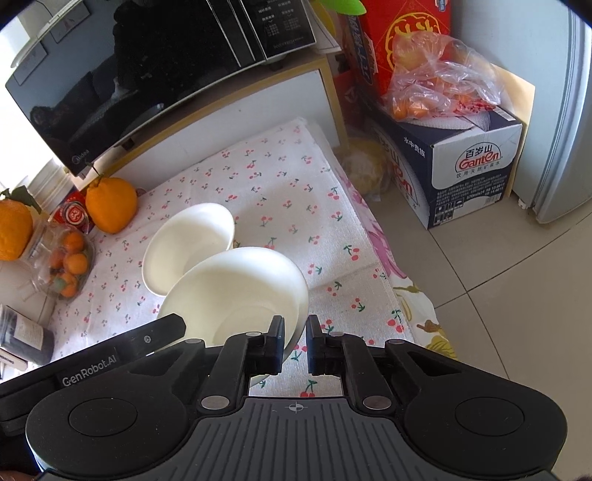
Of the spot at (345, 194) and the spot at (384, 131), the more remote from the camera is the spot at (384, 131).
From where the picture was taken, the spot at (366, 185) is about 0.65 metres away.
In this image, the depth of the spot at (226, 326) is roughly 0.18 metres.
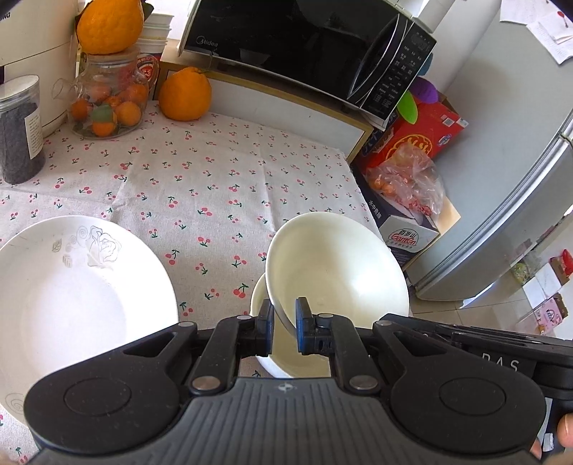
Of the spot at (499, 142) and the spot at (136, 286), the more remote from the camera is the spot at (499, 142).
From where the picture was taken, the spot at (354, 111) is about 0.61 metres away.
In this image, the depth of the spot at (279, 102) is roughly 0.51 metres.
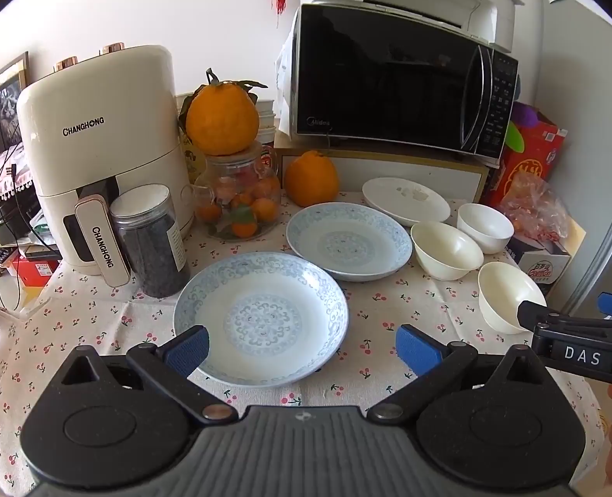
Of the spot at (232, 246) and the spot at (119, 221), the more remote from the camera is the spot at (232, 246).
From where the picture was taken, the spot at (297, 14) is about 0.35 metres away.
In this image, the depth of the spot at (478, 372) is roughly 0.08 metres.
